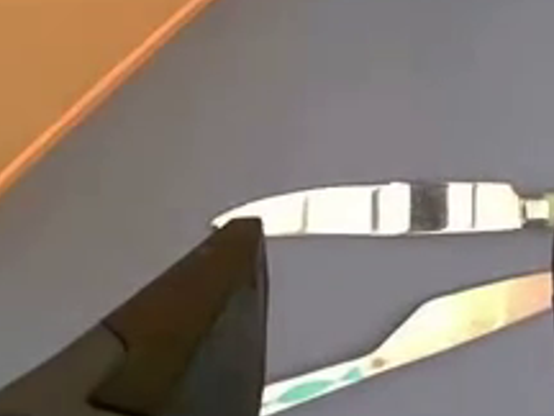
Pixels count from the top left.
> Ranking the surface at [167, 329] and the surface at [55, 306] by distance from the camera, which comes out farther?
The surface at [55, 306] sits farther back.
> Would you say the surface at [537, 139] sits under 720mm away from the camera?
yes
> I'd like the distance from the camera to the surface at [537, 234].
322mm from the camera.
